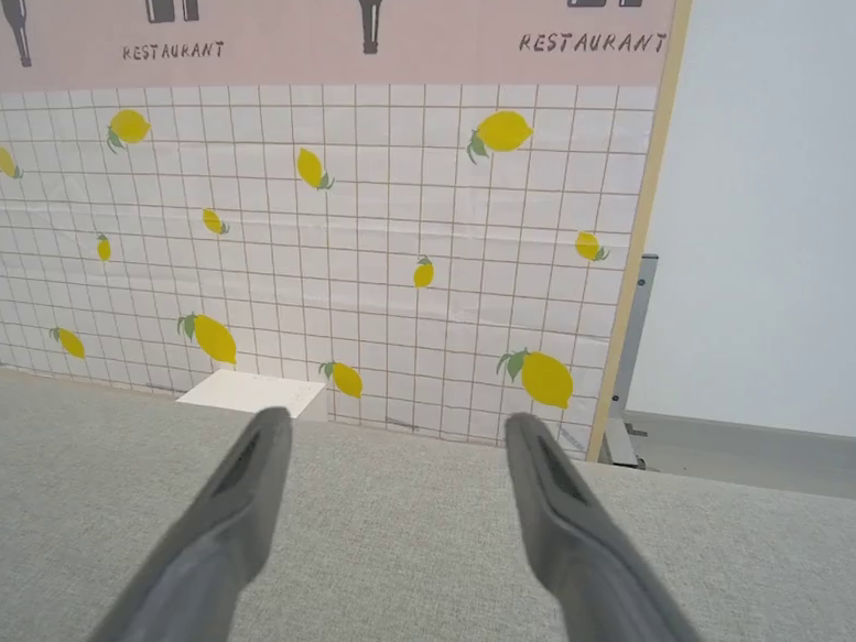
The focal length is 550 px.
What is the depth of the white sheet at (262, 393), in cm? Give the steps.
True span ≈ 23.1 cm
Edge pixels: (196, 385), (322, 402)
Span in the image = √((322 − 196)² + (402 − 385)²) = 127 px
Depth = focal length × true span / span in the image = 550 × 23.1 / 127 = 100.0 cm
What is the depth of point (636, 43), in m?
0.649
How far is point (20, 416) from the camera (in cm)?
41.4
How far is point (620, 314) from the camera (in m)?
0.784
